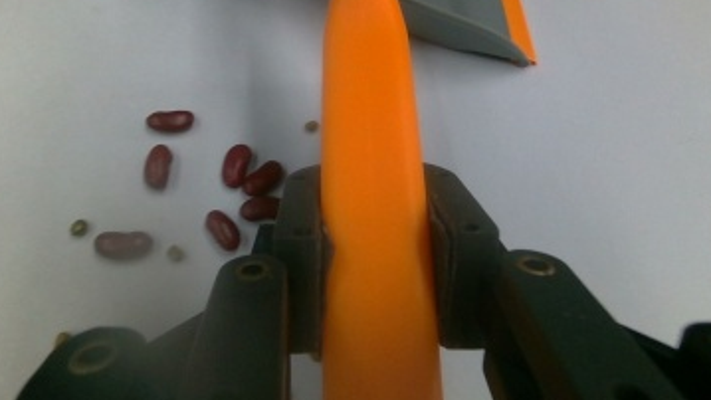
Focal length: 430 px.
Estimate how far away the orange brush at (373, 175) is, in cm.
8.5
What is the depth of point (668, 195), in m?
0.191
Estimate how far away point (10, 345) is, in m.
0.119
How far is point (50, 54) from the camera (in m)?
0.158
